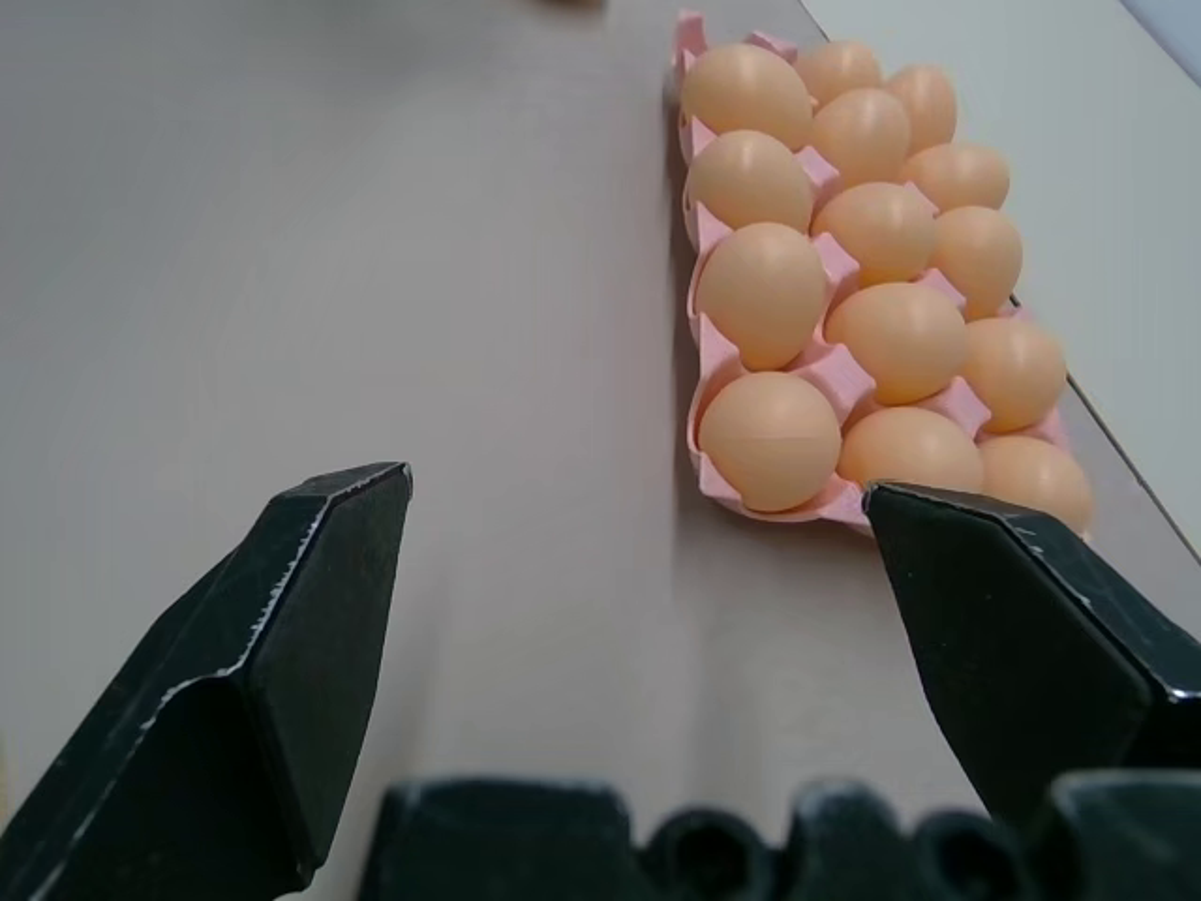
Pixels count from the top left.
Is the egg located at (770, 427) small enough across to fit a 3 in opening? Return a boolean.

true

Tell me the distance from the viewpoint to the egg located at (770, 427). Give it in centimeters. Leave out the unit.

19.5

